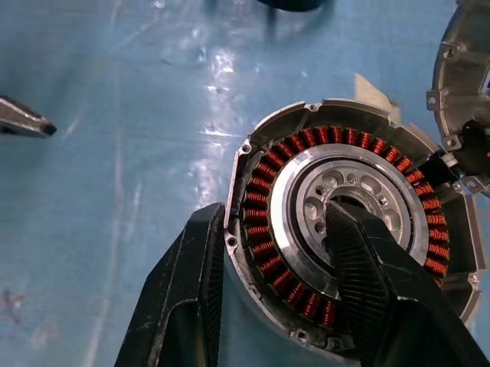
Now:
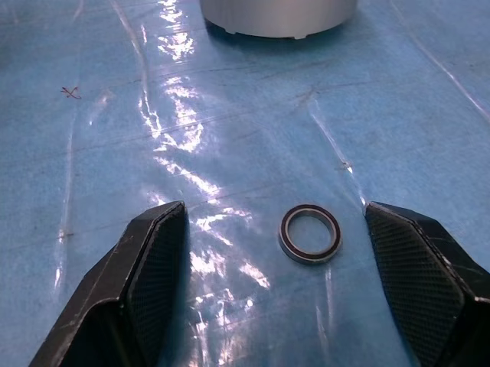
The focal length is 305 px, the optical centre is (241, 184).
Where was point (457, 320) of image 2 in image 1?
on the gripper
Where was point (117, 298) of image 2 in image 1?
on the gripper
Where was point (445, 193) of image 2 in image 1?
out of view
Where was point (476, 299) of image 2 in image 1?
on the gripper
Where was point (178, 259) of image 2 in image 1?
on the gripper
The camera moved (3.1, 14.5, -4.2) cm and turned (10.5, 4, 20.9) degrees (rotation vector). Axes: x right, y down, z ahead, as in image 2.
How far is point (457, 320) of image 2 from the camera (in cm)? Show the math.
Same point in image 1: it moves with the camera, so can't triangulate
Estimated depth ≈ 6.0 cm
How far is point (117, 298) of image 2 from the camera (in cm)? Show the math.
Same point in image 1: it moves with the camera, so can't triangulate
Estimated depth ≈ 5.8 cm
